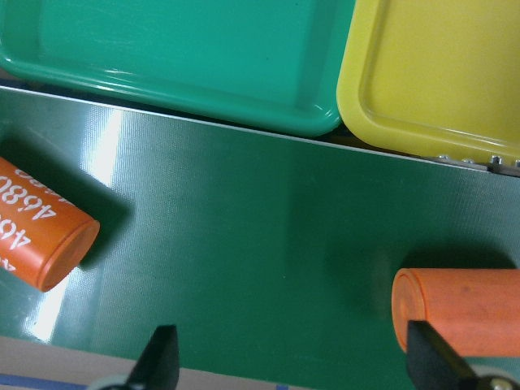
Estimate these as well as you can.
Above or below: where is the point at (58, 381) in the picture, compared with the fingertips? below
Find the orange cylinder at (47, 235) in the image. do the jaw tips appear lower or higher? lower
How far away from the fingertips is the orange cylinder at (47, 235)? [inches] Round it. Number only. 5
